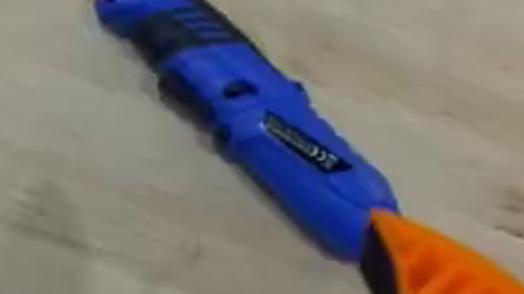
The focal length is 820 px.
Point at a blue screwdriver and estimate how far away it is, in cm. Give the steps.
Location: (246, 114)
Edges: (217, 141), (281, 73)
Apparent size = √((281 - 217)² + (141 - 73)²) = 93 px
Physical size ≈ 4.8 cm
Depth = focal length × physical size / apparent size = 820 × 4.8 / 93 = 42.3 cm
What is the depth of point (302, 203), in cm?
41.2
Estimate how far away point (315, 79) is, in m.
0.464
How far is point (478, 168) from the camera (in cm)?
46.4
